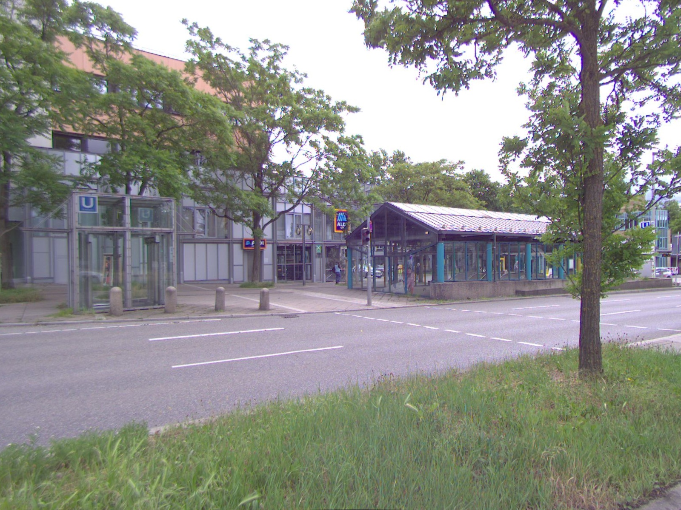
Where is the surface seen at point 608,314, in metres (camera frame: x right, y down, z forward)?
(7.72, 1.65, 11.73)

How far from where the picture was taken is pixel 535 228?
464cm

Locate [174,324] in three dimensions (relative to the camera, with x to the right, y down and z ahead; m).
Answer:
(-4.19, 1.71, 10.80)

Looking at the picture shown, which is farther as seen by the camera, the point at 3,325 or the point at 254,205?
the point at 254,205

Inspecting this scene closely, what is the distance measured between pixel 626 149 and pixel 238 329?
328 inches

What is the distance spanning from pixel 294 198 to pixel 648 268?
27.4m

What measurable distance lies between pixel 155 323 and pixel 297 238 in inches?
863

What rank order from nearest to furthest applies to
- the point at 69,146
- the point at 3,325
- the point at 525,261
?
the point at 3,325, the point at 525,261, the point at 69,146

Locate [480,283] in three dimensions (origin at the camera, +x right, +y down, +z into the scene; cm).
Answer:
(675, 132, 1991)

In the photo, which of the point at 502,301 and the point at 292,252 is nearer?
the point at 502,301

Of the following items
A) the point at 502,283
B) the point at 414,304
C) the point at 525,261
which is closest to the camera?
the point at 414,304

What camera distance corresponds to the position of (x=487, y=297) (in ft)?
62.5

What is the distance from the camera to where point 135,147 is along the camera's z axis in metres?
15.9

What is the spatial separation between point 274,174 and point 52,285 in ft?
42.3

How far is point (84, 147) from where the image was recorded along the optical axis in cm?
3087

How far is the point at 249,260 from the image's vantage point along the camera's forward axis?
1235 inches

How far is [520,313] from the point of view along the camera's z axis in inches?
486

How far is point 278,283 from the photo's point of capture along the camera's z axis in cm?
2610

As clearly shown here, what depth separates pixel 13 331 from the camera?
10.00 meters

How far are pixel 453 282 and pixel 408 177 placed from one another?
1420 centimetres

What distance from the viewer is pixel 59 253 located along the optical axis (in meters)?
24.5

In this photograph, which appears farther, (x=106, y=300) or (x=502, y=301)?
(x=502, y=301)

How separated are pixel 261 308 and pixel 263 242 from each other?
1760 cm
